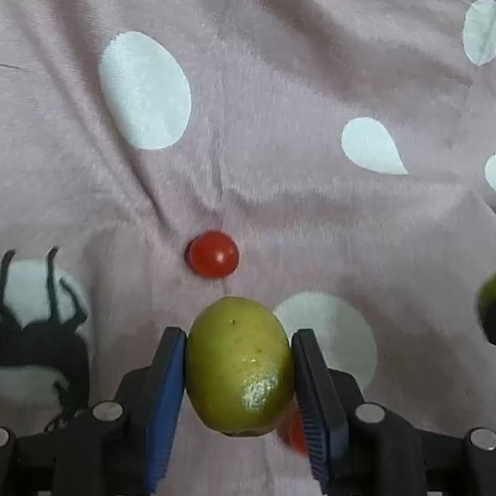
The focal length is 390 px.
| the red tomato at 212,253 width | 30 millimeters |
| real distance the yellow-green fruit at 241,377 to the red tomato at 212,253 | 126 millimeters |
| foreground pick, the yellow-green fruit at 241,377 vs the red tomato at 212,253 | The yellow-green fruit |
